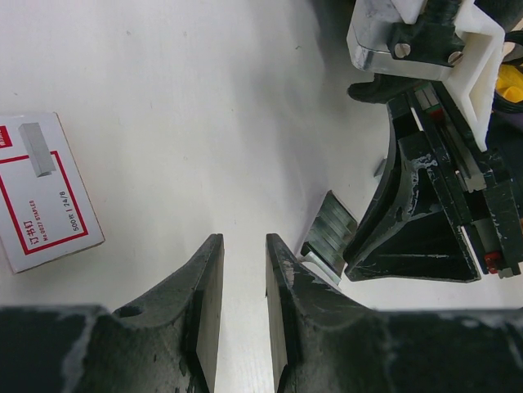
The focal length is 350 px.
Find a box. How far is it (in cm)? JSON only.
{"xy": [37, 200], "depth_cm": 15.6}
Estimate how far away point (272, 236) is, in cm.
14.7
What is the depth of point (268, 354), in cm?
22.1
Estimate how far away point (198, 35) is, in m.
0.256
